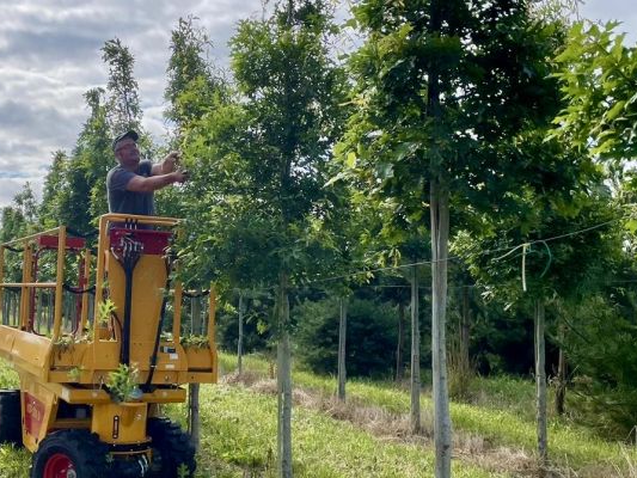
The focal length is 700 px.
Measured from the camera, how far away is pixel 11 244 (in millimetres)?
9157

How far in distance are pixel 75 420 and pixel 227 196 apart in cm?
294

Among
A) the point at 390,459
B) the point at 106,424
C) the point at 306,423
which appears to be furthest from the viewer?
the point at 306,423

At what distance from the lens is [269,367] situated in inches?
754

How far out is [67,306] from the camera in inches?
963

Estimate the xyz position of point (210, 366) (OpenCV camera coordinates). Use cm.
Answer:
(-111, 131, 710)

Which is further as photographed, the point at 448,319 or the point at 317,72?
the point at 448,319

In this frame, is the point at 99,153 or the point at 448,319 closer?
the point at 99,153

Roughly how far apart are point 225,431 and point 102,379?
15.0 feet

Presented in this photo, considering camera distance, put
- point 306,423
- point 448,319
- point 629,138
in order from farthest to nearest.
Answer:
point 448,319
point 306,423
point 629,138

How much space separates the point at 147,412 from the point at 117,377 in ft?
3.72

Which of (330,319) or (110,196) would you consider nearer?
(110,196)

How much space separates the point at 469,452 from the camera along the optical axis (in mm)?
9722

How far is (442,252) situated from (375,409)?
7425mm

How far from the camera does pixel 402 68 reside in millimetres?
5470

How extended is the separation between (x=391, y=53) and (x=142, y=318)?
3.41 m

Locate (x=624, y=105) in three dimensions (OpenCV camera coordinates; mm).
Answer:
(1321, -583, 3247)

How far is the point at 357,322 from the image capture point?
68.5 ft

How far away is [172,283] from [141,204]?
3.01ft

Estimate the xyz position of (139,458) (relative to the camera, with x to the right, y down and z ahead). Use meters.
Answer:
(-1.70, 2.09, 6.47)

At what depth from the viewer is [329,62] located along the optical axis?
7248mm

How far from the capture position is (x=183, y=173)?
664 cm

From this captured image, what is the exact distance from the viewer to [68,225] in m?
13.5
